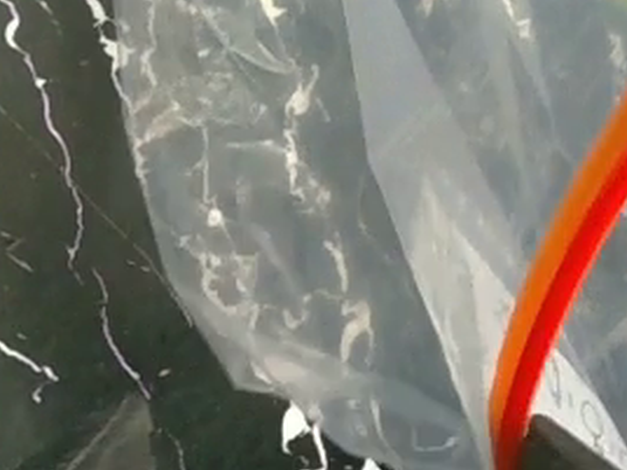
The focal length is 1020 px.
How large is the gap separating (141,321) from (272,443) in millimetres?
87

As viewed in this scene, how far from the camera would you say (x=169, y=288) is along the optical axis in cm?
35.4

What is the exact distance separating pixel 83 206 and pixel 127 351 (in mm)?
54

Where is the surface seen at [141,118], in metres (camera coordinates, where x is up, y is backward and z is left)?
(0.038, -0.335, 0.056)

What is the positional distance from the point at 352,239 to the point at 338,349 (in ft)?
0.152

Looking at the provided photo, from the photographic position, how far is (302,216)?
39.2 cm

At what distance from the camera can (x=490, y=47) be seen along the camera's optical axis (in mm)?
457

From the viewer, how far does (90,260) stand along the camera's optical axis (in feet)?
1.081

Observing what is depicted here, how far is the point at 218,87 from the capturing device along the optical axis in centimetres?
35.5

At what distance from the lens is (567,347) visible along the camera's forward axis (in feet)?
1.798

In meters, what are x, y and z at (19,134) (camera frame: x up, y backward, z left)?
(0.030, -0.307, 0.087)

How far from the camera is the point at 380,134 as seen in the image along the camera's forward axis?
1.362ft

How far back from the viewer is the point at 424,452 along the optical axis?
47.1 centimetres

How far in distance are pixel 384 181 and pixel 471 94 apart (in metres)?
0.064

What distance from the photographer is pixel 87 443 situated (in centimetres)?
12.5

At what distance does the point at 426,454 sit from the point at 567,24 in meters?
0.218

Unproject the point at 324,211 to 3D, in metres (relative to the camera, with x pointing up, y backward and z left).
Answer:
(0.009, -0.400, -0.004)
